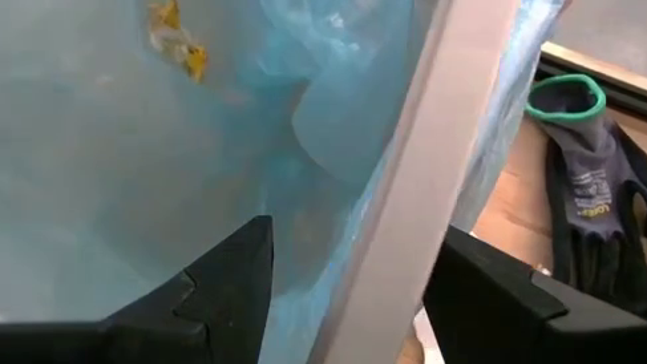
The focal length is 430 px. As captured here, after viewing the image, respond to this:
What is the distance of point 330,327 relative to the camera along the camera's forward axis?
0.072 meters

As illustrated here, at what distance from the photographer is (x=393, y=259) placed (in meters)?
0.073

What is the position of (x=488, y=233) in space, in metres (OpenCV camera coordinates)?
(0.155, 0.048, 0.412)

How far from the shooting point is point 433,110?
0.075 m

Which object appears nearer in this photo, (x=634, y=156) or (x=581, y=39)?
(x=634, y=156)

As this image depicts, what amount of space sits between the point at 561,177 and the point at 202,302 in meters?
0.422

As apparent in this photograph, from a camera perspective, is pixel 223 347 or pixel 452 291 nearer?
pixel 223 347

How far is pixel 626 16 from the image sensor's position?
1261 millimetres

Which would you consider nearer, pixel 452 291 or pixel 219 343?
pixel 219 343

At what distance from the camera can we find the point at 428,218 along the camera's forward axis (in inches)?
2.90

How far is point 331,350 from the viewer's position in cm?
7.1

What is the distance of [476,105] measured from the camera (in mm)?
75

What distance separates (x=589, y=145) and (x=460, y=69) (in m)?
0.391

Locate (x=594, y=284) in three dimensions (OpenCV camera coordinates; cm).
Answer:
(24.1, 9.1, 39.3)

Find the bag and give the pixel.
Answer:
[149, 83]

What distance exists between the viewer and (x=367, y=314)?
0.237 feet

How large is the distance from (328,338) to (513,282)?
0.103 ft

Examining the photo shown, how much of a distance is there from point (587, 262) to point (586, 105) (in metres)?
0.142
